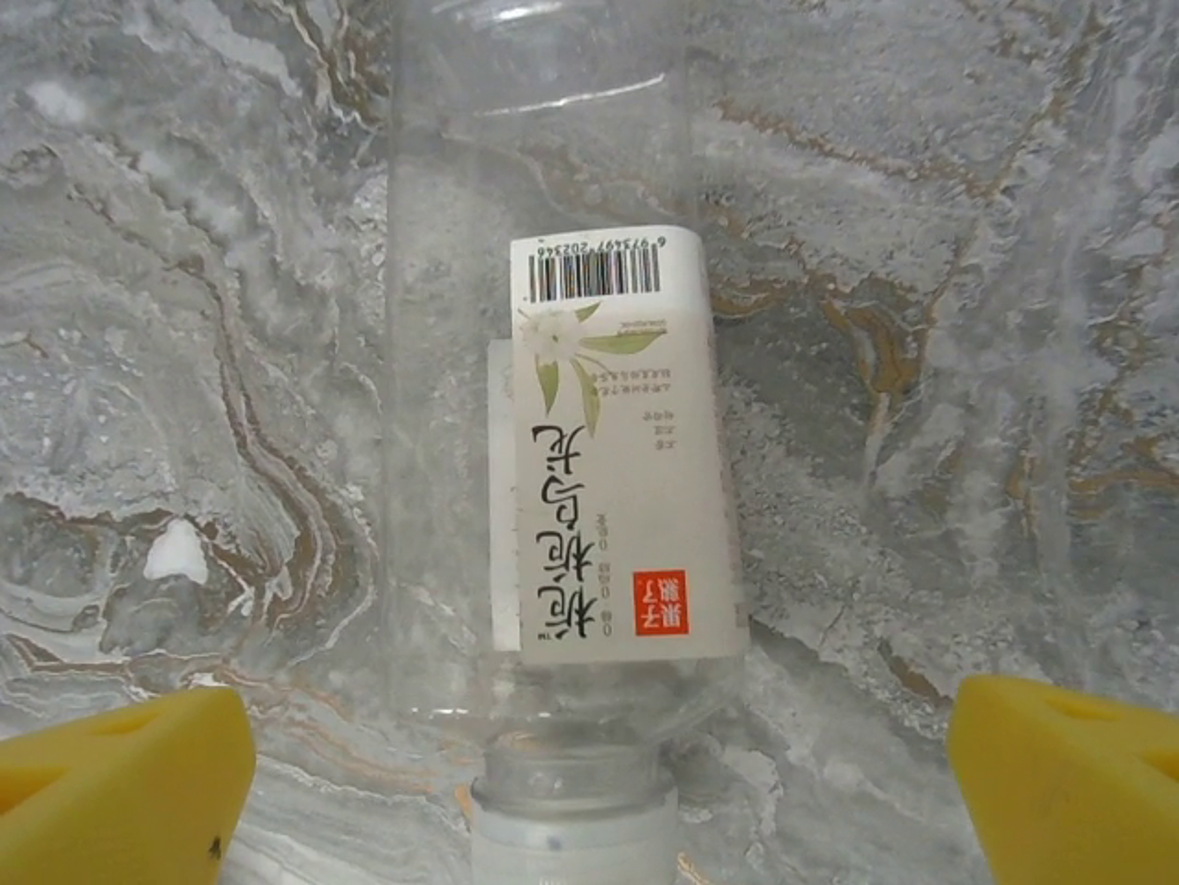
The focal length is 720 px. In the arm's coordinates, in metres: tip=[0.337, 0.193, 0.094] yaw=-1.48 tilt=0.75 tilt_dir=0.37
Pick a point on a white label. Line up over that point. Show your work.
White label: pixel (629, 561)
Where the gripper would land: (645, 697)
Error right in the picture ≈ -0.001 m
Error up in the picture ≈ 0.023 m
Picture right, in the arm's axes = (cos(yaw), sin(yaw)) = (cos(-1.48), sin(-1.48)) = (0.091, -0.996)
Picture up, in the arm's axes = (-sin(yaw), cos(yaw)) = (0.996, 0.091)
Move = error right × picture right + error up × picture up = -0.001 × (0.091, -0.996) + 0.023 × (0.996, 0.091) = (0.023, 0.003) m
Target = tip + move = (0.337, 0.193) + (0.023, 0.003) = (0.360, 0.196) m
Distance to move = √(0.023² + 0.003²) = 0.023 m
Lined up before the move (within 0.02 m)? 0.023 ≥ 0.02, so no
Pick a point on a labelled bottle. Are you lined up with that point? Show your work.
Labelled bottle: pixel (566, 627)
Where the gripper would land: (645, 697)
Error right in the picture ≈ -0.012 m
Error up in the picture ≈ 0.012 m
Picture right, in the arm's axes = (cos(yaw), sin(yaw)) = (cos(-1.48), sin(-1.48)) = (0.091, -0.996)
Picture up, in the arm's axes = (-sin(yaw), cos(yaw)) = (0.996, 0.091)
Move = error right × picture right + error up × picture up = -0.012 × (0.091, -0.996) + 0.012 × (0.996, 0.091) = (0.011, 0.013) m
Target = tip + move = (0.337, 0.193) + (0.011, 0.013) = (0.348, 0.206) m
Distance to move = √(0.011² + 0.013²) = 0.017 m
Lined up (within 0.02 m)? 0.017 < 0.02, so yes
